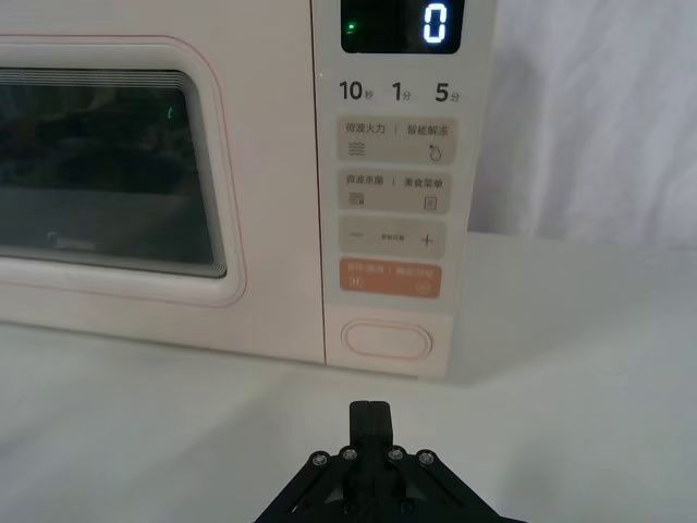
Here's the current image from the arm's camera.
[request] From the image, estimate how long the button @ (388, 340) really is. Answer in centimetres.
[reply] 5.8
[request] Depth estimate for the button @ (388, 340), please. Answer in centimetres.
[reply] 27.4
